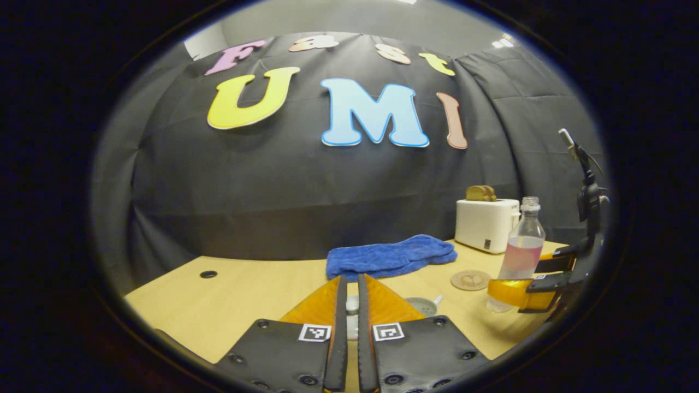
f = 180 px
am i right that the spot at pixel (268, 117) is further from camera than the spot at pixel (461, 105) Answer: No.
Can you estimate how far the spot at pixel (312, 123) is from the spot at pixel (268, 117) in cm? No need to be exact. Tell me briefly. Answer: About 16 cm.
How far is the spot at pixel (261, 288) located from the spot at pixel (450, 227) in cm? No need to be exact. Tell me briefly. Answer: Straight line: 69 cm.
What is the distance between the camera and the spot at pixel (438, 271) in cm? No need to be exact. Tell me briefly. Answer: Roughly 38 cm.
Report the depth value at the spot at pixel (312, 123). Measure in cm. No need to be exact. Answer in a sentence. Answer: That's 51 cm.
How much distance separates the camera from the spot at pixel (257, 268) in cm? No need to be exact. Tell me briefly. Answer: Close to 44 cm.
Need the farther of the spot at pixel (261, 288) and the spot at pixel (450, 227) from the camera. Tell me briefly. Answer: Probably the spot at pixel (450, 227).
Straight-line distance, the spot at pixel (461, 105) to the spot at pixel (438, 271) in cm? No need to be exact. Answer in a sentence. Answer: My estimate is 87 cm.
